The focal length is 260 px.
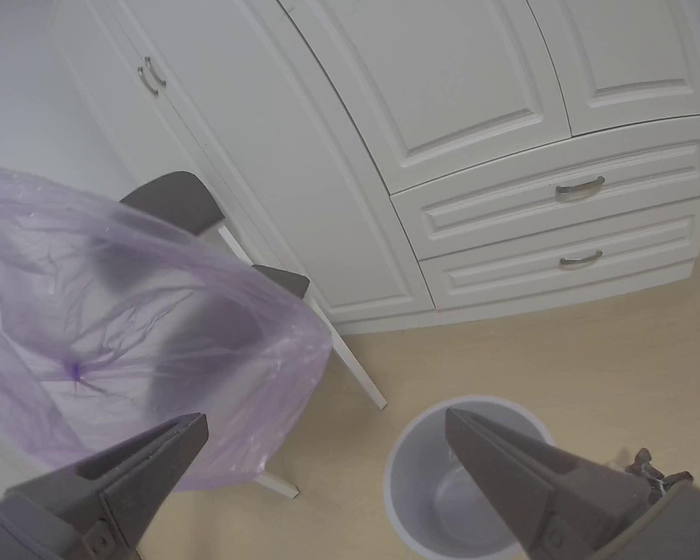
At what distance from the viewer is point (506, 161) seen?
17.53 inches

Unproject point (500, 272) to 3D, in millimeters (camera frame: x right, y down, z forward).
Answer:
(378, -21, 606)

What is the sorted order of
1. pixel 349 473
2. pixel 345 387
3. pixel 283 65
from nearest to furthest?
pixel 283 65 → pixel 349 473 → pixel 345 387

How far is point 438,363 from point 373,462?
1.036 ft

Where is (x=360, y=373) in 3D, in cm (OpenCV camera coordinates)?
(2.8, 21.9, 58.8)

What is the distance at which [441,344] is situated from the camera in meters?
0.736

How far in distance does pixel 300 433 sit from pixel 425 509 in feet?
1.446

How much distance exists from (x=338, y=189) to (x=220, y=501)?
0.960m

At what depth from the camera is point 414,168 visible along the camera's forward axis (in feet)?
1.685

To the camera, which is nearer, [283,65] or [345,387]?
[283,65]

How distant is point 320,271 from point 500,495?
0.741 m

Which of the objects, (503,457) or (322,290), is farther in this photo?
(322,290)

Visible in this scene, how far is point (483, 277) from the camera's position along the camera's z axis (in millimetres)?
632

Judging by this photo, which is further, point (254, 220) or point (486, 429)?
point (254, 220)

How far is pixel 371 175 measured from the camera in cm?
55.0

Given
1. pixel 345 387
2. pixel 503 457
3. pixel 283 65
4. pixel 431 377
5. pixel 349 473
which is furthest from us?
pixel 345 387

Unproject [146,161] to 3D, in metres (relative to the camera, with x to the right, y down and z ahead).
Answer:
(-0.672, -0.410, 0.667)

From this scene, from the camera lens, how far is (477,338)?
690 mm

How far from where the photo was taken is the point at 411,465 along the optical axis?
35.2cm

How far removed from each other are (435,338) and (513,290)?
0.867ft

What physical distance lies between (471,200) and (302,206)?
401mm

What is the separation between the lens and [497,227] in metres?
0.534

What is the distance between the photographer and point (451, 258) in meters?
0.625
